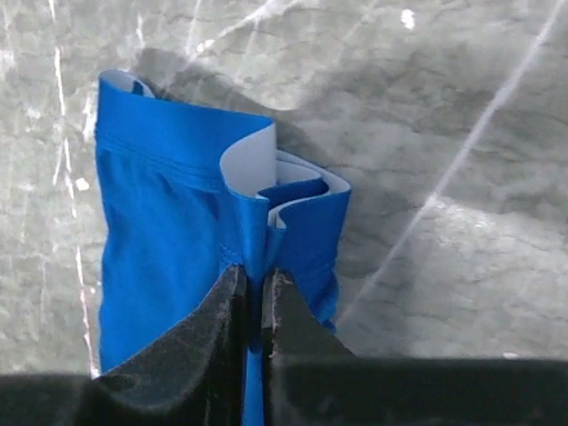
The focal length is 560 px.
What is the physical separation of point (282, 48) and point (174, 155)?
0.179 ft

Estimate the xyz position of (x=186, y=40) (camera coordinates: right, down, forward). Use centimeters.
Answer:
(-3.6, -6.4, 20.6)

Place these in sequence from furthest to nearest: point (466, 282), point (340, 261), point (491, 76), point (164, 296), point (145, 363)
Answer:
1. point (164, 296)
2. point (340, 261)
3. point (466, 282)
4. point (491, 76)
5. point (145, 363)

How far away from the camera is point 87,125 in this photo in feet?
0.833

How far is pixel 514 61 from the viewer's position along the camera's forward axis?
147mm

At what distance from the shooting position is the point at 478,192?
0.165 meters

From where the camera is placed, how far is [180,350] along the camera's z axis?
0.294 ft

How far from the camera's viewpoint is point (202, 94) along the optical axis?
21.0cm

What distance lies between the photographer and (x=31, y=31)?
25.4 cm

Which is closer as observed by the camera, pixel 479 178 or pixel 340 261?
pixel 479 178

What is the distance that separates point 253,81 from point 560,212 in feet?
0.349

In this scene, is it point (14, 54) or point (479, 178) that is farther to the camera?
point (14, 54)

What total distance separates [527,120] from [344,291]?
0.087 metres

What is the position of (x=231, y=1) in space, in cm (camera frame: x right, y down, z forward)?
(-1.8, -7.2, 18.9)

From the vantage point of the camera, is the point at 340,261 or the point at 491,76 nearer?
the point at 491,76

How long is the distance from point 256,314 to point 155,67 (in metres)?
0.142

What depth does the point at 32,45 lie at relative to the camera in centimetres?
25.6

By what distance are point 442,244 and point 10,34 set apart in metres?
0.220

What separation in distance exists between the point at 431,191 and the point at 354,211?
0.093ft

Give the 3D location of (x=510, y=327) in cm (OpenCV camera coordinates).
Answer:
(7.0, 3.5, 17.3)

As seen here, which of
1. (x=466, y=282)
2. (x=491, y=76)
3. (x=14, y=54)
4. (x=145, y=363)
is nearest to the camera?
(x=145, y=363)

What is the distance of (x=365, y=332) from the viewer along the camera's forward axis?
0.205 m

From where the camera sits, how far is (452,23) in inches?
6.01
